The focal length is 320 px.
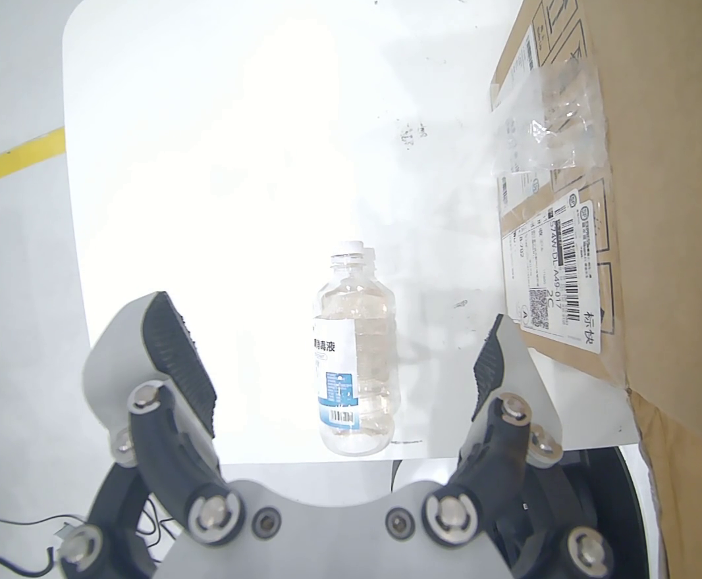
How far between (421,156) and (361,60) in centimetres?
11.3

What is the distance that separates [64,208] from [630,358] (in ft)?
4.980

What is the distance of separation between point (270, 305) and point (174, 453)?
0.865 feet

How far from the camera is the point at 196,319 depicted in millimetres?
338

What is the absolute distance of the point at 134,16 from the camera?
13.46 inches

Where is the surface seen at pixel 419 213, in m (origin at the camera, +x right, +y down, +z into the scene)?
(0.065, -0.072, 0.304)

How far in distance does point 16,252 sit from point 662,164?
1.708m

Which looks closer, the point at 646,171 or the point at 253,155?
the point at 646,171

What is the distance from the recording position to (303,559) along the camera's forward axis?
50 millimetres

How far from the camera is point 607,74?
4.89 inches

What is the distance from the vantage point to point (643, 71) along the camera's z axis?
103 millimetres

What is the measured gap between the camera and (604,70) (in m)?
0.126

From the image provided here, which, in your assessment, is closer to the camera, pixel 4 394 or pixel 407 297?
pixel 407 297

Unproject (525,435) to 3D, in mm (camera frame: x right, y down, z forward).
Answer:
(46, 39, 82)

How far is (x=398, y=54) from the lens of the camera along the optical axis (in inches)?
11.93

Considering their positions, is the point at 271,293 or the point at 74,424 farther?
the point at 74,424

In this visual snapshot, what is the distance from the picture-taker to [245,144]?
1.070 ft

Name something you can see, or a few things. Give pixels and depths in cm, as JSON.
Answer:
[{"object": "bottle", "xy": [354, 358], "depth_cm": 25.0}]
